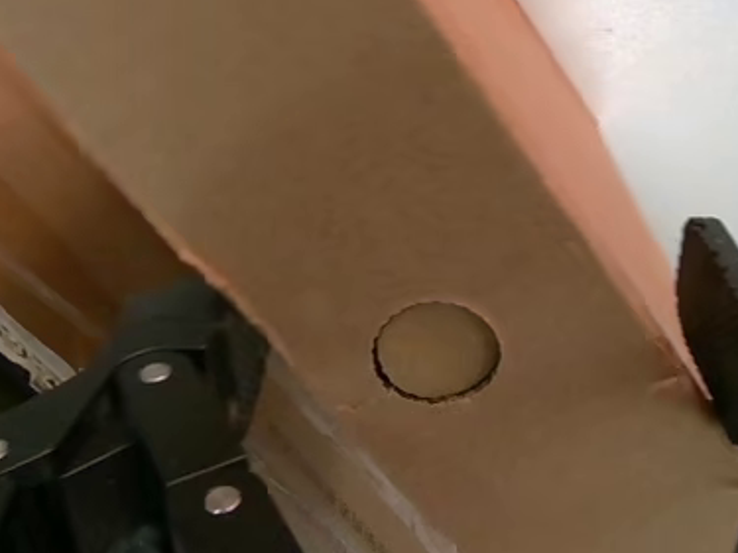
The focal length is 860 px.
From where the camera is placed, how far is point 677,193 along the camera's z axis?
401 mm

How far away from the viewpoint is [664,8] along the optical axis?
35.2 centimetres

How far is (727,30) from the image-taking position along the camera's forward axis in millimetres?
357

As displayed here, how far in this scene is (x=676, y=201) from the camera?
1.324 feet

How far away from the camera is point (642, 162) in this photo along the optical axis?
392mm
